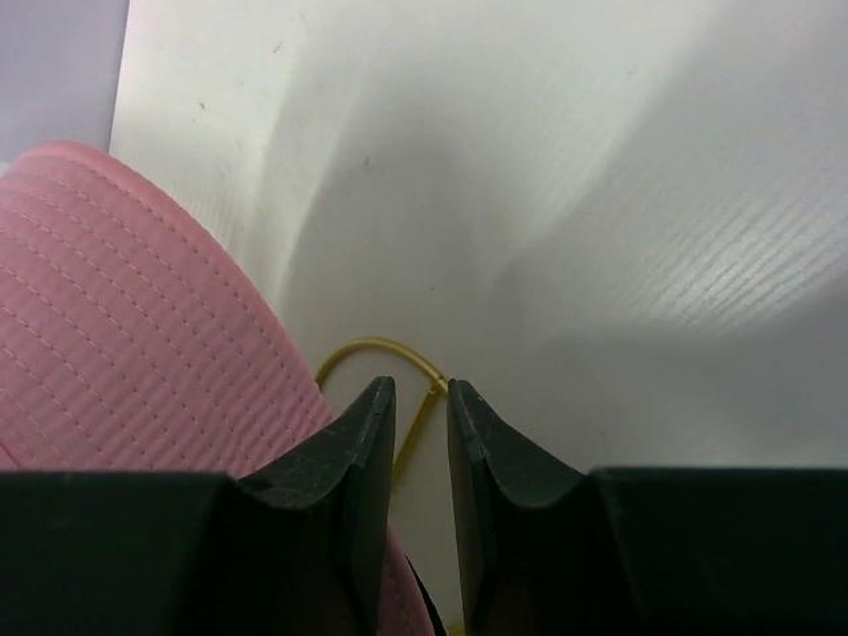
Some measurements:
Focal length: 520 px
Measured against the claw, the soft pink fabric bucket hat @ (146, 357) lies left.
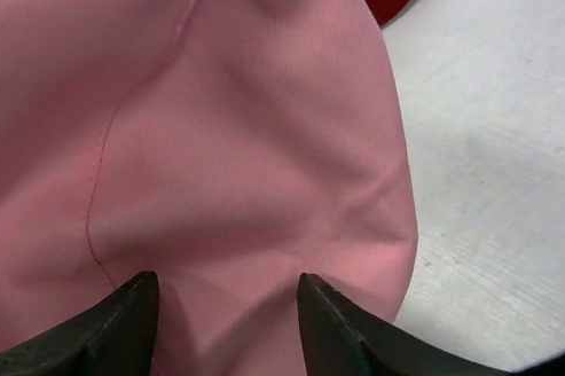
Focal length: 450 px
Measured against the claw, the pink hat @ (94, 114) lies left.
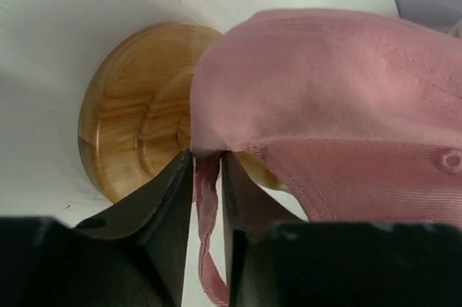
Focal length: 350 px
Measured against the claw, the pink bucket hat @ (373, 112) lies right.
